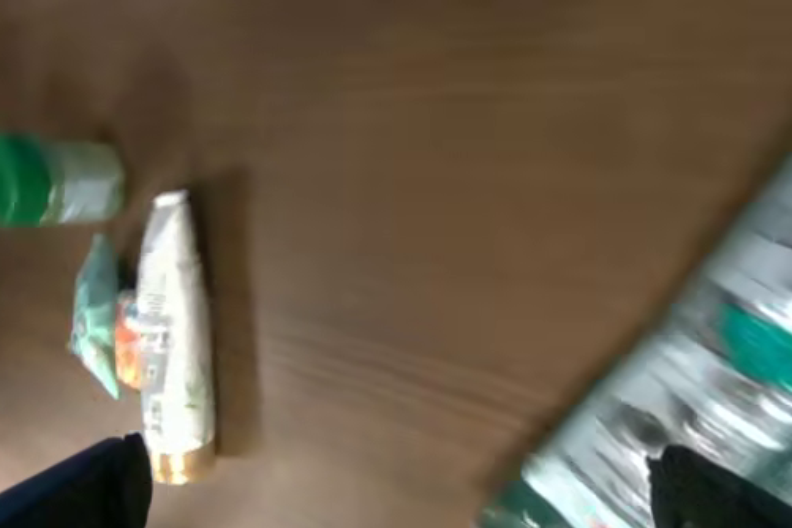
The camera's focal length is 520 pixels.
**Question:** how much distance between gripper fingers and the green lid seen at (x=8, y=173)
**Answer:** 38.5 centimetres

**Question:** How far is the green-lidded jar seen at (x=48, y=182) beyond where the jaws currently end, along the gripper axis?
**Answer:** 28.9 centimetres

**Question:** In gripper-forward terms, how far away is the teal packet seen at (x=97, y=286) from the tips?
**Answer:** 29.2 centimetres

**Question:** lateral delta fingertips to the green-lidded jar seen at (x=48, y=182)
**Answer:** 24.7 centimetres to the left

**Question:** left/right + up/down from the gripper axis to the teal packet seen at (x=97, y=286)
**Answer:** 23.3 centimetres to the left, 9.9 centimetres down

